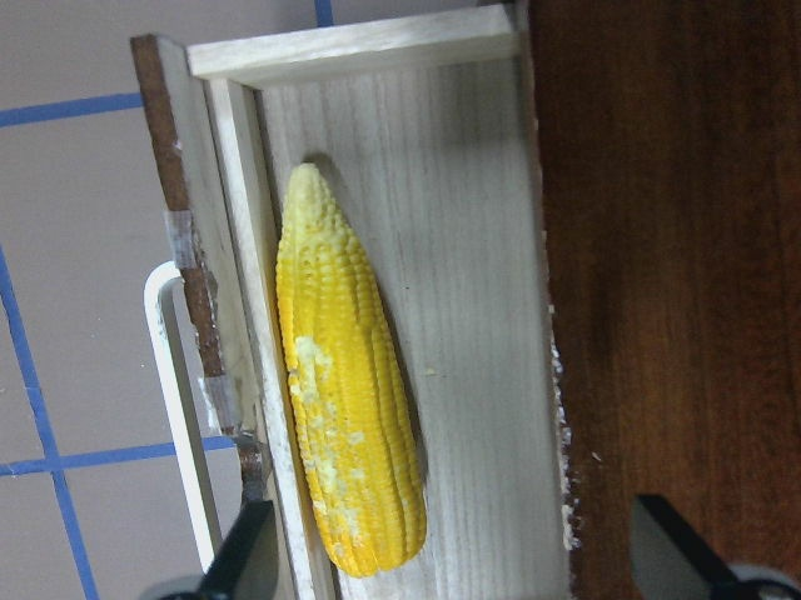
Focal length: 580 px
Give an estimate of the distance between the pulled-out drawer at pixel column 476, row 249 and the corn at pixel column 351, row 425. (Unit: centimetres) Format: JSON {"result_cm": 10.7}
Determine the physical width of the corn. (Unit: centimetres) Format: JSON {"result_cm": 5.0}
